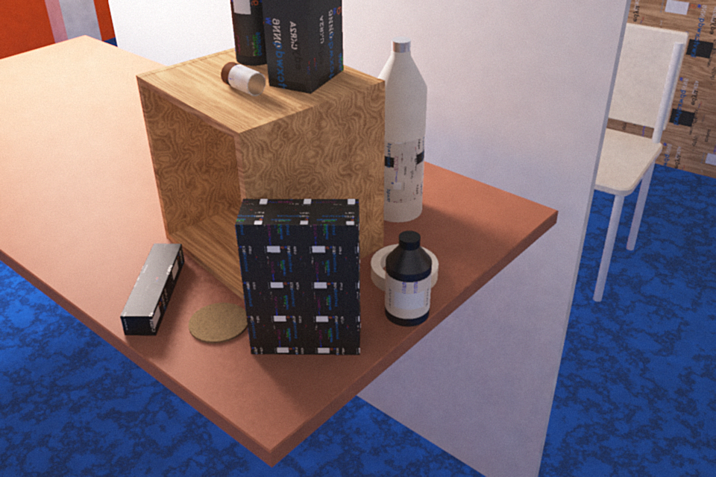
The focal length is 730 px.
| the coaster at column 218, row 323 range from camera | 1.05 metres. |
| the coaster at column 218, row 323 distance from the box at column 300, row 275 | 0.20 metres. |
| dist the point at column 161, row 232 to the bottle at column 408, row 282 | 0.49 metres. |
